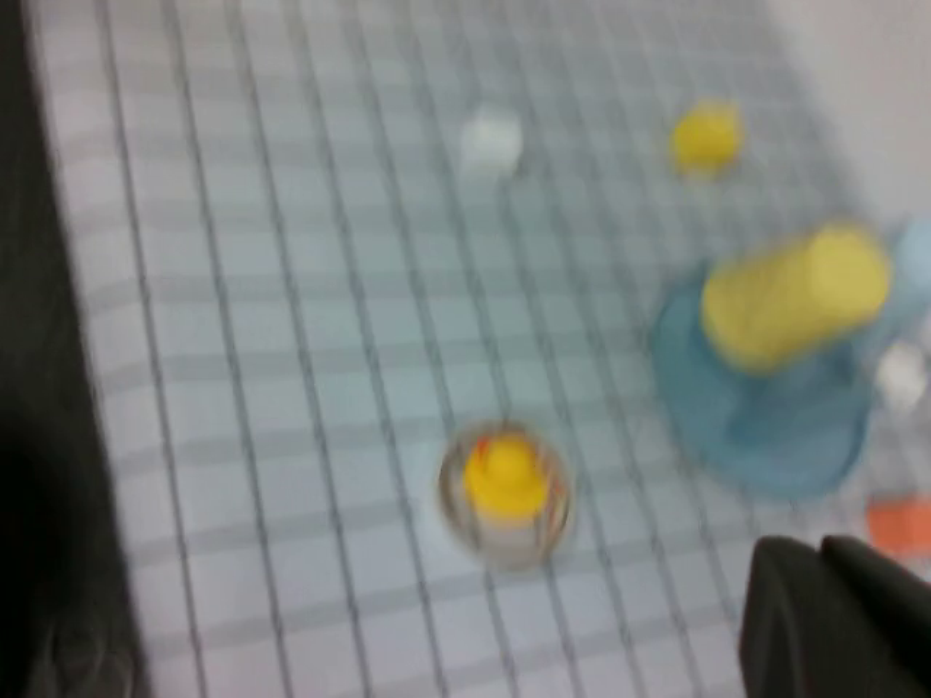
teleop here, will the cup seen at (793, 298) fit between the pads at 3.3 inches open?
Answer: yes
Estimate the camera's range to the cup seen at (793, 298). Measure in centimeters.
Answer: 48.3 centimeters
